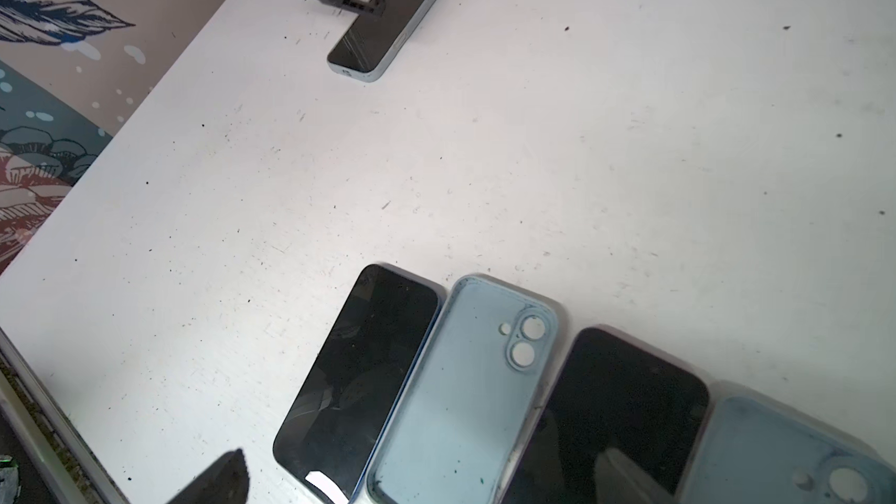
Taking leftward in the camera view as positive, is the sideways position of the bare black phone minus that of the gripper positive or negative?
positive

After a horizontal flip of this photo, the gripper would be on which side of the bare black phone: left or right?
left

